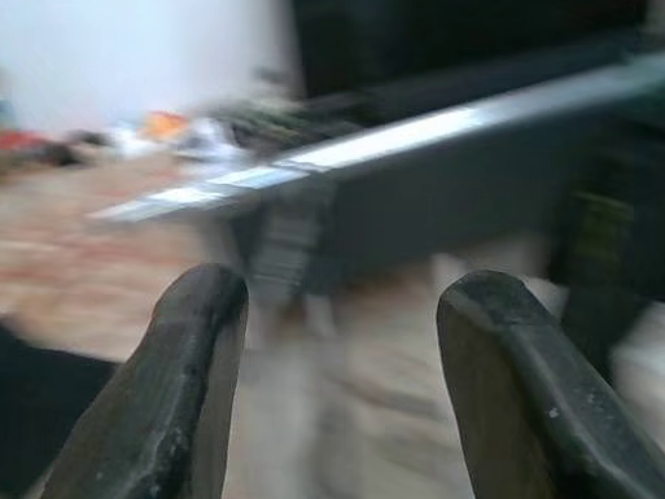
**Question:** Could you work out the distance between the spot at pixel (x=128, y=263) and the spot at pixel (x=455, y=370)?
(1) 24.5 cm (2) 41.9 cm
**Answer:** (2)

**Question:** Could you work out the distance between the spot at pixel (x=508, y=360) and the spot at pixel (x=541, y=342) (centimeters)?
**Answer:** 0.6 cm

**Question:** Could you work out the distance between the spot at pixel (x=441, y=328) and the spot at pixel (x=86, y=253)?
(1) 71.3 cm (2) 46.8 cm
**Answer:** (2)

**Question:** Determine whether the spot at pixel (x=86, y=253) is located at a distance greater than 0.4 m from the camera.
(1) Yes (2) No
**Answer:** (1)

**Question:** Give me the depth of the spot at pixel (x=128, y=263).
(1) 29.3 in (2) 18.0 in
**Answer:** (2)

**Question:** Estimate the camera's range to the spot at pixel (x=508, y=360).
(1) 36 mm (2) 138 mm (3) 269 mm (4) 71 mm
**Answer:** (4)

